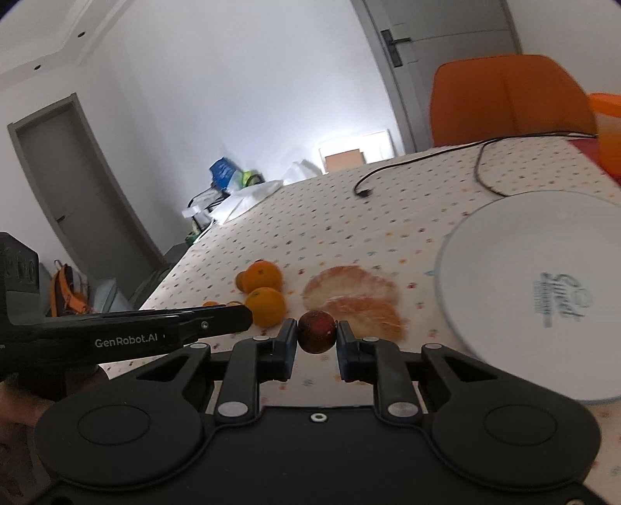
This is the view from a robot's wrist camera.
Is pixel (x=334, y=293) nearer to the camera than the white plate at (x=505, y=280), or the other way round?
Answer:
the white plate at (x=505, y=280)
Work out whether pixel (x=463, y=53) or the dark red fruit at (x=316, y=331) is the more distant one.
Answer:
pixel (x=463, y=53)
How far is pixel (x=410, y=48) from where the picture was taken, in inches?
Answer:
49.5 inches
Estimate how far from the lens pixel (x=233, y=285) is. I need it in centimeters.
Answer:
36.1 centimeters
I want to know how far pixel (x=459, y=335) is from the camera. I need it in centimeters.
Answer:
14.3 centimeters
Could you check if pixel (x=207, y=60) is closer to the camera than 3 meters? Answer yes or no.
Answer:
yes
